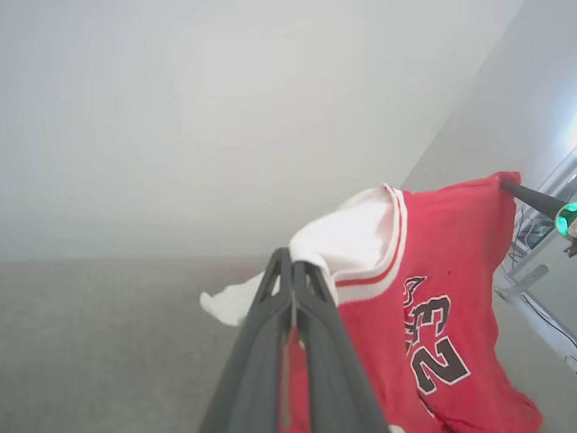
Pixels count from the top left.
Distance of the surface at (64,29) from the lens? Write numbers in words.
Twenty-eight centimetres

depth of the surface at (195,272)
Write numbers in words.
Thirty-five centimetres

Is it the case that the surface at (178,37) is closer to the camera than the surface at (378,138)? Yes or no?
Yes

